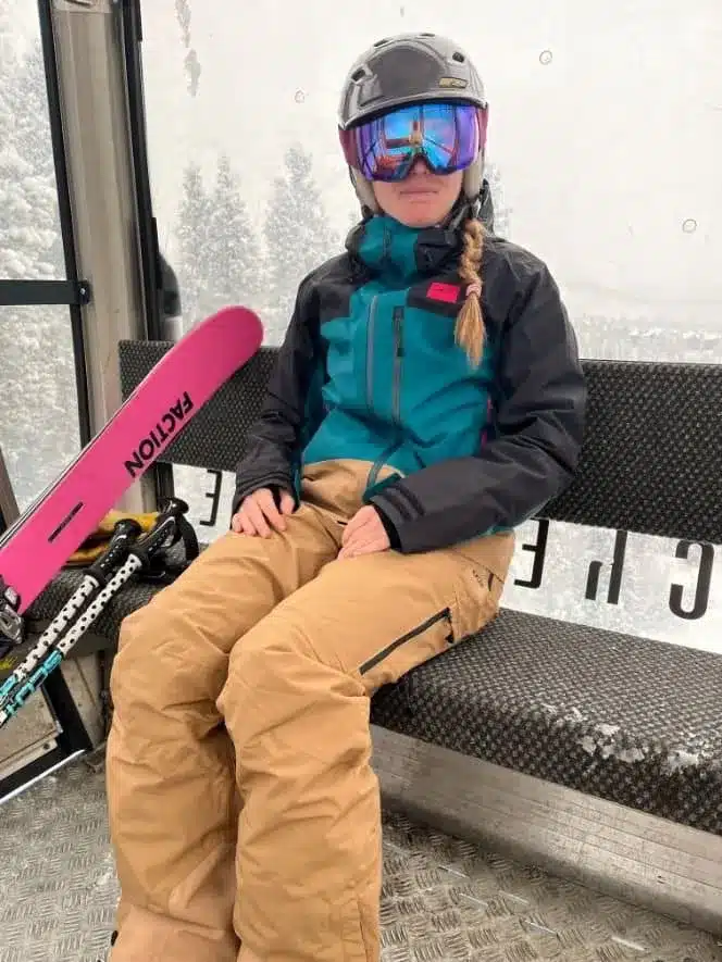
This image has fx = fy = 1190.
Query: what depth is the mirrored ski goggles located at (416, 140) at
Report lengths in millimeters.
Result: 1661 millimeters, roughly.
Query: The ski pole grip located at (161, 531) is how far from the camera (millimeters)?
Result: About 2040 millimeters.
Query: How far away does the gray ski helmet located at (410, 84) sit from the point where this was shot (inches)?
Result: 64.8 inches, roughly.
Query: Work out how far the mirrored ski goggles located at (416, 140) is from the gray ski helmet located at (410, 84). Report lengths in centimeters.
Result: Best guess: 7.6 centimeters.
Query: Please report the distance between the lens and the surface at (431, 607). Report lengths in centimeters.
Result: It's 159.9 centimeters away.
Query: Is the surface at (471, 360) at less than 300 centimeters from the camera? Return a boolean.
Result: True
